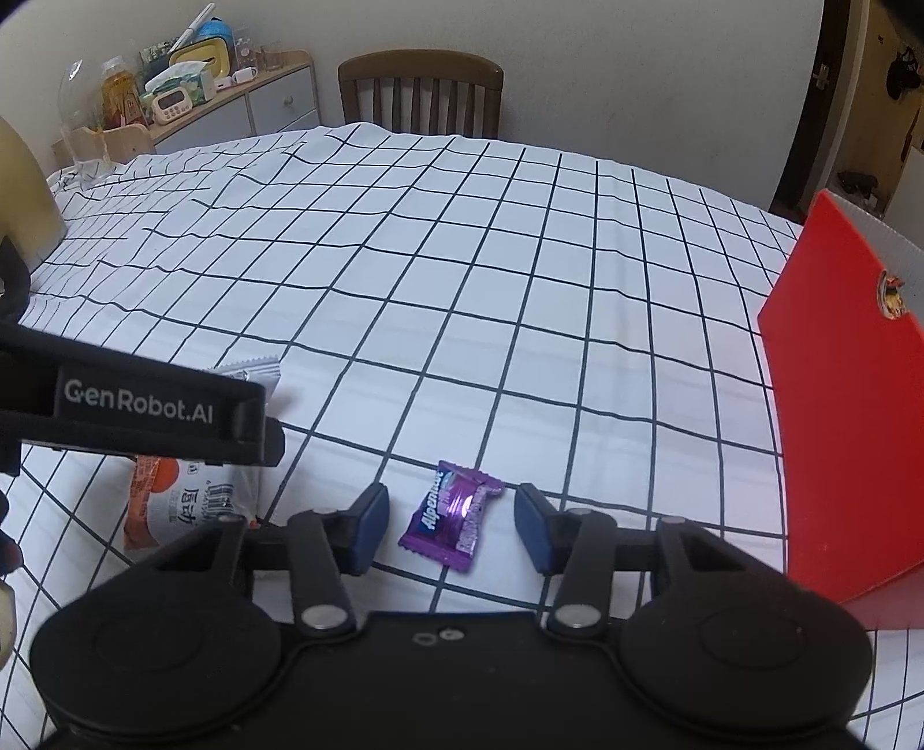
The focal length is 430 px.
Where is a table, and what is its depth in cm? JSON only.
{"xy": [462, 260], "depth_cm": 24.4}
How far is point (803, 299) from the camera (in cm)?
16.3
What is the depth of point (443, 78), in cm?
73.7
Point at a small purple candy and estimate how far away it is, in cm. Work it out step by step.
Pixel: (454, 514)
Opposite edges: (422, 501), (480, 527)
Span in the image = √((480 − 422)² + (527 − 501)²) = 64 px
Real span ≈ 2.2 cm
Depth = focal length × real span / span in the image = 430 × 2.2 / 64 = 14.8 cm
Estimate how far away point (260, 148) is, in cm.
38.8
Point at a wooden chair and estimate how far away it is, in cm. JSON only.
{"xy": [420, 64], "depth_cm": 72.9}
